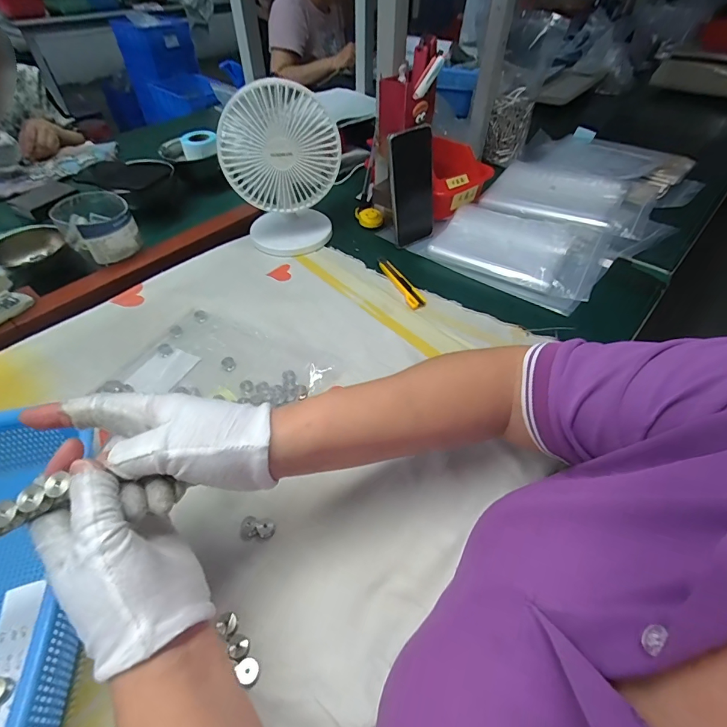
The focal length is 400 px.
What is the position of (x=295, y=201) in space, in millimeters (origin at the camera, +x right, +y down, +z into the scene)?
(-103, -247, 608)

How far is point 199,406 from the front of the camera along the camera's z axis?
24.5 centimetres

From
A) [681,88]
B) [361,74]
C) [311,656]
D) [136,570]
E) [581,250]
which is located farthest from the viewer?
[681,88]

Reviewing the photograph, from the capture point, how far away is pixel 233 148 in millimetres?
542

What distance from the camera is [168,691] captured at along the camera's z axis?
19.4 centimetres

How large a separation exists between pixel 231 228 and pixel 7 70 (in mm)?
696

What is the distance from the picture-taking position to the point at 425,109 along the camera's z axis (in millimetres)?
565

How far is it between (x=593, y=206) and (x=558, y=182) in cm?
8.3

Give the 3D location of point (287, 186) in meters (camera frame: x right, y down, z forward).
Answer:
(-0.113, -0.261, 0.591)

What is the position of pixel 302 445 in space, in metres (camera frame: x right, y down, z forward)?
(-0.038, 0.051, 0.250)

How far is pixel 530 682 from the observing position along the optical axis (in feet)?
0.594

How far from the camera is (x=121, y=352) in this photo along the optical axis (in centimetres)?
50.4

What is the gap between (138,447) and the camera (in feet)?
0.740

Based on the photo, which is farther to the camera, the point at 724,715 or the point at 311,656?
the point at 311,656

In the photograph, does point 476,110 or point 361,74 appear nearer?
point 476,110

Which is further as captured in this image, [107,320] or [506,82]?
[506,82]

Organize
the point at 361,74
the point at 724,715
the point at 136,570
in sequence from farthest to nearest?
the point at 361,74 → the point at 136,570 → the point at 724,715

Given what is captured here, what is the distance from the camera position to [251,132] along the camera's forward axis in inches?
20.90

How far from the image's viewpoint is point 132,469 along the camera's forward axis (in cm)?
22.5

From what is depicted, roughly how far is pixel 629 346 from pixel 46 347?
61.9 centimetres

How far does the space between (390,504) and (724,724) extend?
25.2cm

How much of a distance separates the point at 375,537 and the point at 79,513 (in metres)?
0.226

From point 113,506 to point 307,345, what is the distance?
1.004 feet
